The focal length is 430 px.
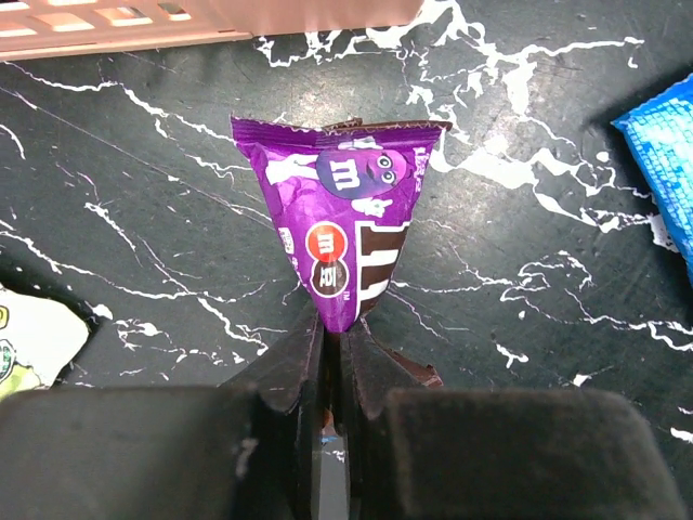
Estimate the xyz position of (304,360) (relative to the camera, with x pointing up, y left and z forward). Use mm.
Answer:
(-21, 7, 93)

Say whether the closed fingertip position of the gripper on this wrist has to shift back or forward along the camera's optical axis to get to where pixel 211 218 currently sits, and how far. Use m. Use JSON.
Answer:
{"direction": "forward", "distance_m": 0.029}

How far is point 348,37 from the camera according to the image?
161mm

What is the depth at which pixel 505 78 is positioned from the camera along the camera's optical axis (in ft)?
0.534

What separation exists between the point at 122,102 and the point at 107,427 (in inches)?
6.73

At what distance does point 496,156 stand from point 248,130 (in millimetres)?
103

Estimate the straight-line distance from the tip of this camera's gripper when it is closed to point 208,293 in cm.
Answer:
6.6

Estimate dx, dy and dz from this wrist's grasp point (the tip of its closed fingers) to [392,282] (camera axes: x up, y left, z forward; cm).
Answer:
(1.1, -2.5, 3.4)

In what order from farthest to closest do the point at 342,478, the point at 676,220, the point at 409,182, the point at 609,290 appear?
1. the point at 342,478
2. the point at 609,290
3. the point at 676,220
4. the point at 409,182

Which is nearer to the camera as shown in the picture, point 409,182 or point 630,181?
point 409,182

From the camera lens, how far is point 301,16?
5.64 inches

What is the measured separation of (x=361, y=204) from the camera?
0.117m

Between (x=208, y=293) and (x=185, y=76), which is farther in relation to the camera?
(x=208, y=293)

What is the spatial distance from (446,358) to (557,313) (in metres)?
0.052

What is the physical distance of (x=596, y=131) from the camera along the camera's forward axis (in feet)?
0.546

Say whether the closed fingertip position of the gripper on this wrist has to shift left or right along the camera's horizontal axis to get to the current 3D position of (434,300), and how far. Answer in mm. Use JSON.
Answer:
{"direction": "right", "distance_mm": 44}

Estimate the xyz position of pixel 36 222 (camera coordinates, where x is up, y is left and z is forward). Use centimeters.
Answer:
(1.7, 13.0, 18.0)

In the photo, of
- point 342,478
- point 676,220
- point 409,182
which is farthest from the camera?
point 342,478

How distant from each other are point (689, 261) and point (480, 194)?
0.084 meters

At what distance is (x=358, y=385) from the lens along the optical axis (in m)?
0.079

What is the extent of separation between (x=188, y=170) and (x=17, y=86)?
0.245ft

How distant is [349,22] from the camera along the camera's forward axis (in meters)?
0.151

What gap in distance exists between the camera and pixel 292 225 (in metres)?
0.117

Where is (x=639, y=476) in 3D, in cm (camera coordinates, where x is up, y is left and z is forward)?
(-1.5, -2.1, 2.9)

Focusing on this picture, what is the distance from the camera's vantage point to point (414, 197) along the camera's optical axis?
124 mm

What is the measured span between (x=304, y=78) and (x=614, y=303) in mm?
161

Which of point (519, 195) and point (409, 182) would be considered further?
point (519, 195)
